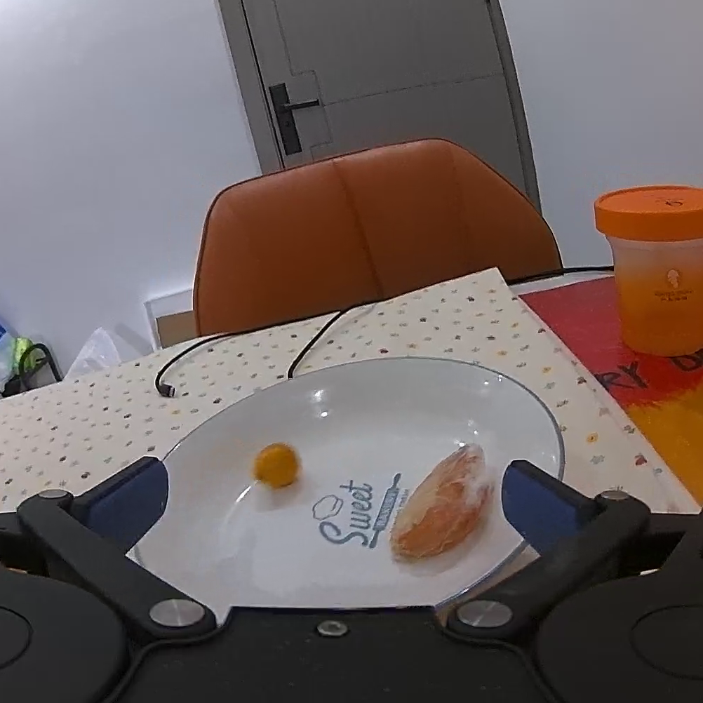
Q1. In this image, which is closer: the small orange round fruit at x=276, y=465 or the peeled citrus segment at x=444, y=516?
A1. The peeled citrus segment.

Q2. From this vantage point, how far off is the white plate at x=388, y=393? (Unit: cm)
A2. 30.9 centimetres.

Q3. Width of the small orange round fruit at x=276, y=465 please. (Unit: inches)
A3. 1.0 inches.

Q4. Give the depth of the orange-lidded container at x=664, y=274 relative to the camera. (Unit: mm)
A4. 288 millimetres.

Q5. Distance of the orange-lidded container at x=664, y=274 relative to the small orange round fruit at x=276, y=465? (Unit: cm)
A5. 26.8 centimetres.

